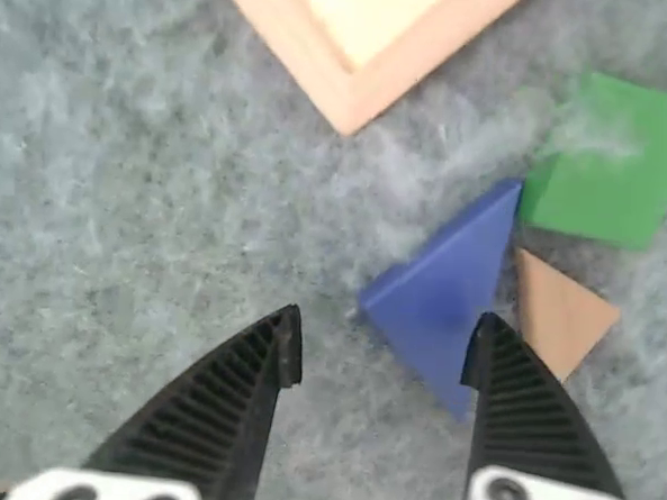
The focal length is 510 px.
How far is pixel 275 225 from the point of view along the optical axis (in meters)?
0.125

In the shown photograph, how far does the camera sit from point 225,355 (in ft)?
0.344

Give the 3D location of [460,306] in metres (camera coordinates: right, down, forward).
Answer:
(0.032, 0.014, 0.128)

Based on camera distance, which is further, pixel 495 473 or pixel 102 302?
pixel 102 302

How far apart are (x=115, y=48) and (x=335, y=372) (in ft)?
0.313

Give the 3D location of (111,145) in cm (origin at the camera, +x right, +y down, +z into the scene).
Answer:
(-5.0, -2.4, 11.5)

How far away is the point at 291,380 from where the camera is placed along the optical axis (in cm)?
11.5

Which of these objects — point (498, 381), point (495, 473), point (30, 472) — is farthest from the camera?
point (30, 472)

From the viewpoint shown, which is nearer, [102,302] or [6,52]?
[6,52]

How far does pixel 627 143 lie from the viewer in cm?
11.5

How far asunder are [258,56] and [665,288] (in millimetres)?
124

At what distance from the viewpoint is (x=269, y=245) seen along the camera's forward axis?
12.6 centimetres

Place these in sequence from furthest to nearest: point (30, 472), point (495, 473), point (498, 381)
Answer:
point (30, 472) → point (498, 381) → point (495, 473)

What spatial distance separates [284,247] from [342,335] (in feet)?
0.096

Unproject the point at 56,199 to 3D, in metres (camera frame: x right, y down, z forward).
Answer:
(-0.064, -0.012, 0.118)

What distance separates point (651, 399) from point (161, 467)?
0.142 metres

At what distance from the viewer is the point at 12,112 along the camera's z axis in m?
0.111

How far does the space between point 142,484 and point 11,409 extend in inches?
3.42

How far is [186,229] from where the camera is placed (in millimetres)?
123

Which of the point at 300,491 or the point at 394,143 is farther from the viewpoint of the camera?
the point at 300,491

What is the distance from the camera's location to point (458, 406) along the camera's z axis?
140 mm

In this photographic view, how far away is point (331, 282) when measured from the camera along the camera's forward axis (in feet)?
0.430

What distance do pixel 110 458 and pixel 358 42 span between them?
93 millimetres
